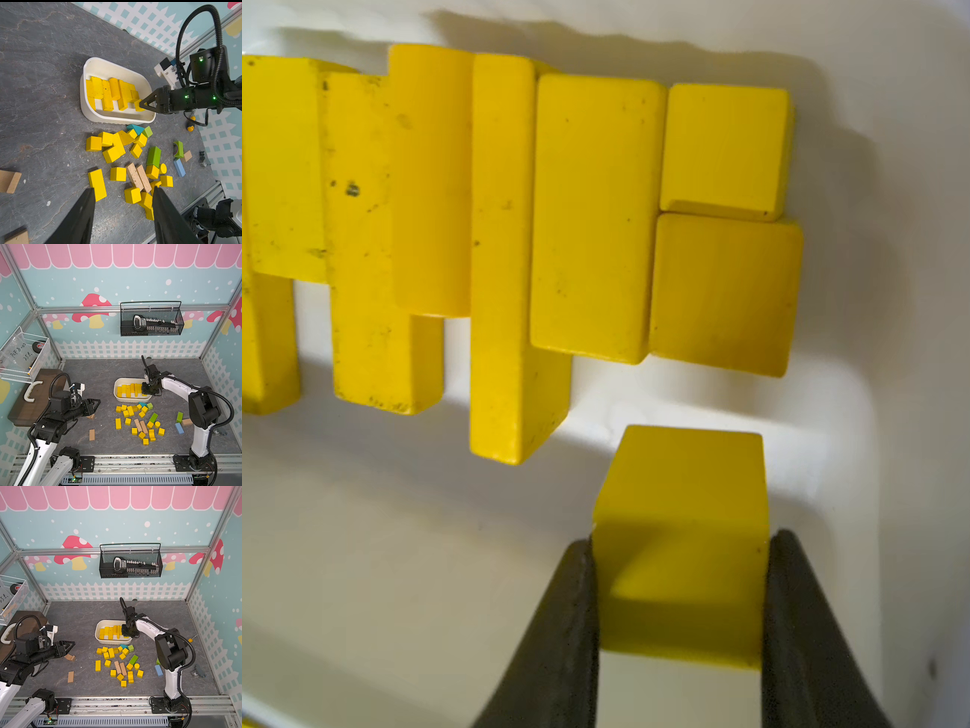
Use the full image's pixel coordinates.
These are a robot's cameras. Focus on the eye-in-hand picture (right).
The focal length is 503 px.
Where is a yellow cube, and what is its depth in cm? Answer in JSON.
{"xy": [683, 483], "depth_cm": 9.5}
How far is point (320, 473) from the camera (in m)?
0.172
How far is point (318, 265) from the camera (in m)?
0.151
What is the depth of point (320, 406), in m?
0.180
